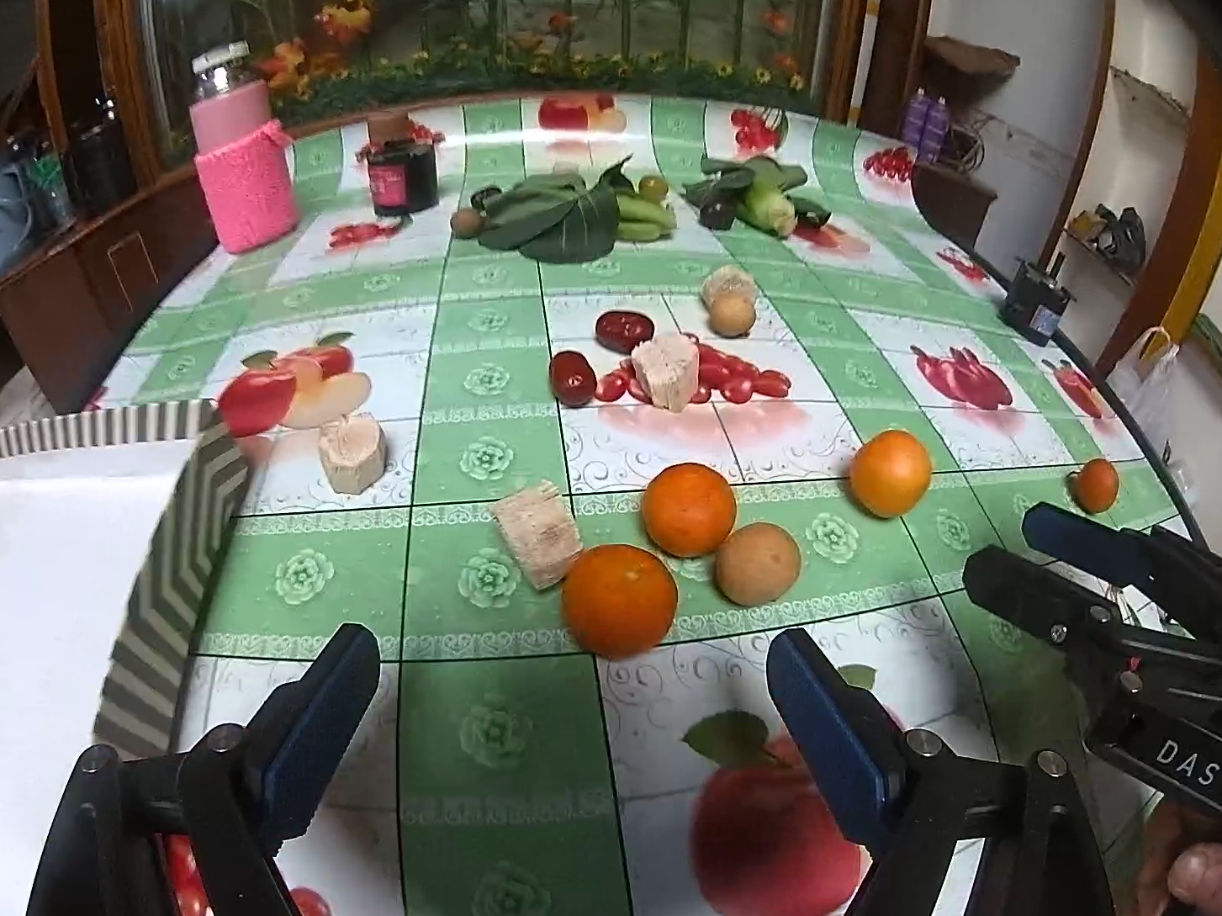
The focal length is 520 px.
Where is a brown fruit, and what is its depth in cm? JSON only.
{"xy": [758, 562], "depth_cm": 14.7}
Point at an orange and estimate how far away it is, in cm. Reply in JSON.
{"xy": [618, 596], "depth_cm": 13.5}
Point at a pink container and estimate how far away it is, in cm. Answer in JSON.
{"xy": [244, 175], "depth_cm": 28.8}
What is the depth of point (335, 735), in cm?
8.6
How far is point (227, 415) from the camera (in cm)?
21.3
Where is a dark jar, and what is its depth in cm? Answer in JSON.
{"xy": [403, 167], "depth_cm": 33.0}
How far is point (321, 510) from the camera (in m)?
0.180
